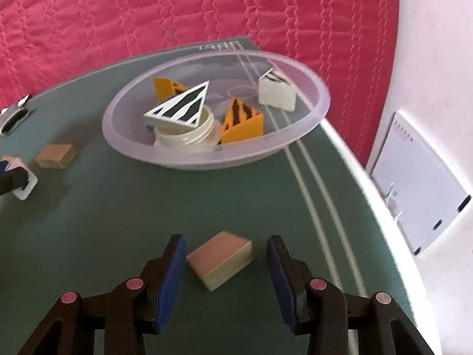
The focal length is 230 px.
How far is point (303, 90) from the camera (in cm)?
22.3
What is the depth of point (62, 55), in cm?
42.0
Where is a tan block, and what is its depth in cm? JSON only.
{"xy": [227, 253], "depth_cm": 11.3}
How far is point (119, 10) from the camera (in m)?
0.385
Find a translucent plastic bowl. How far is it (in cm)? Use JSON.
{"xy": [233, 72], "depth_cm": 28.5}
